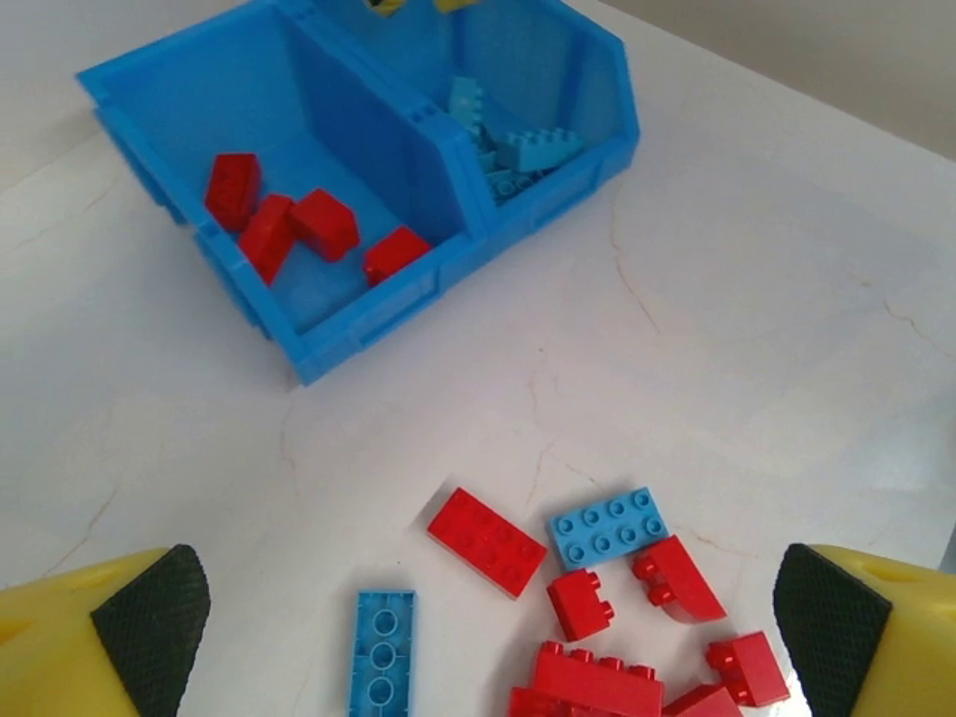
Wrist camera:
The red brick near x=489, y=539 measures 1.3 in across.
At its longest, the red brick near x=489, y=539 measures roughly 2.5 in.
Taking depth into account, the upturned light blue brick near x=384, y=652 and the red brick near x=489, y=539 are 3.1 in apart.
